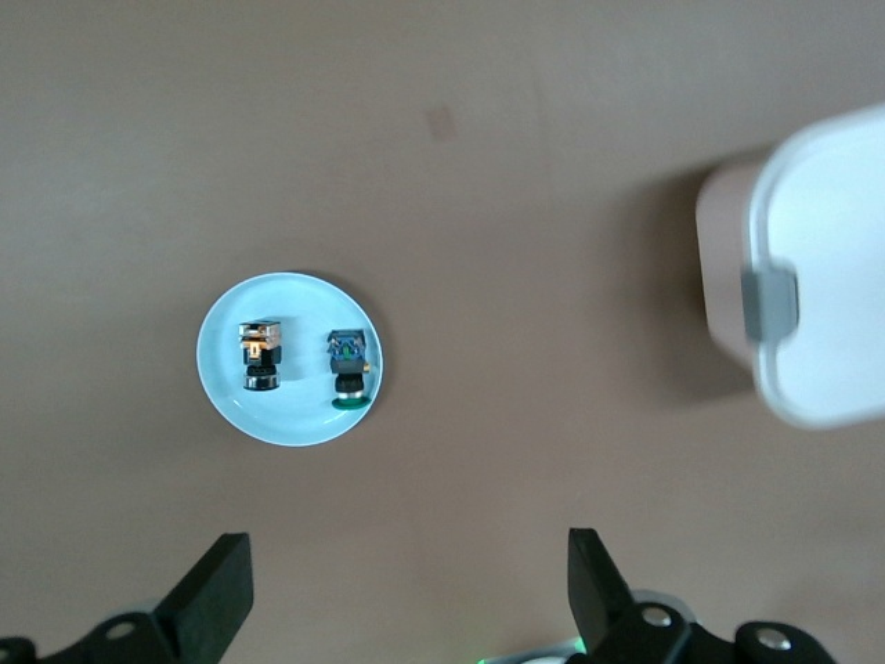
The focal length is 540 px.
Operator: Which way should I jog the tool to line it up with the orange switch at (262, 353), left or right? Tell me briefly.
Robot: Hmm, left.
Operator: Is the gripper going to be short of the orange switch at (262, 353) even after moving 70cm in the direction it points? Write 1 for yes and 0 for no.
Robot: 0
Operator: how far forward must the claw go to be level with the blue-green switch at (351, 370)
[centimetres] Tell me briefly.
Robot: About 37.0cm along the axis.
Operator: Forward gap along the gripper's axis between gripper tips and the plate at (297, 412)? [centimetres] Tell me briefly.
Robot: Something like 40.5cm.
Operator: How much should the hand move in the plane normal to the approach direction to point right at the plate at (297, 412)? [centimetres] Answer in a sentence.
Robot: The gripper should go 15.0cm left and 5.3cm down.
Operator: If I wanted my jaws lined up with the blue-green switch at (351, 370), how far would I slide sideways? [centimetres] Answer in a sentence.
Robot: I'd say 8.5cm left.
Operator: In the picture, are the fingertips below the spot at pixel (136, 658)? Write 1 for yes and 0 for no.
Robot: 0.
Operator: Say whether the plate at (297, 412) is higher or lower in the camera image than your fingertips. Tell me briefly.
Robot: The plate at (297, 412) is higher in the camera image.
